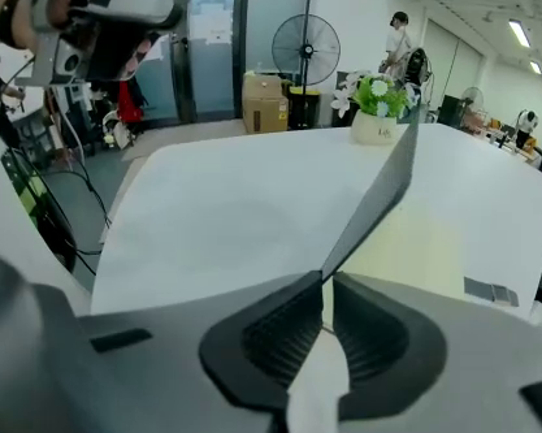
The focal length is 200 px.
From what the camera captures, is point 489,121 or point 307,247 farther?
point 489,121

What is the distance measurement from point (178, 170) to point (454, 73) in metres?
6.213

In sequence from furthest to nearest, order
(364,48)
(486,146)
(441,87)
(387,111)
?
(441,87)
(364,48)
(486,146)
(387,111)

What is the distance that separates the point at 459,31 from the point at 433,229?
5935 mm

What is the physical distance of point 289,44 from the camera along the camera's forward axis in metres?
1.886

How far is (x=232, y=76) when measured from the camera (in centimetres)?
246.9

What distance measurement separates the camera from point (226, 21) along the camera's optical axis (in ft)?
6.280

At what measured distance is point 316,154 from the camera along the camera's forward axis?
1.323ft

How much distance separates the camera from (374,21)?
1763mm

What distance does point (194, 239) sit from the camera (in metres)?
0.249

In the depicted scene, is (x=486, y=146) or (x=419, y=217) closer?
(x=419, y=217)

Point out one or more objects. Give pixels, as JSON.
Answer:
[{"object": "cream page", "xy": [420, 245]}, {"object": "dark stiff notebook cover", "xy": [384, 190]}]

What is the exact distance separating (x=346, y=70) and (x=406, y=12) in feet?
5.656

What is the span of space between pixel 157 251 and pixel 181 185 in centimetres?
13.5

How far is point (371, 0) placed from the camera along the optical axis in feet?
5.010

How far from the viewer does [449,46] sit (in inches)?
83.96

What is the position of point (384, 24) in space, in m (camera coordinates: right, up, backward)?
(1.622, 3.059, -1.788)

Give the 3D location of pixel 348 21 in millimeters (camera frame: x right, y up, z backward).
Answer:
(949, 2801, -1779)
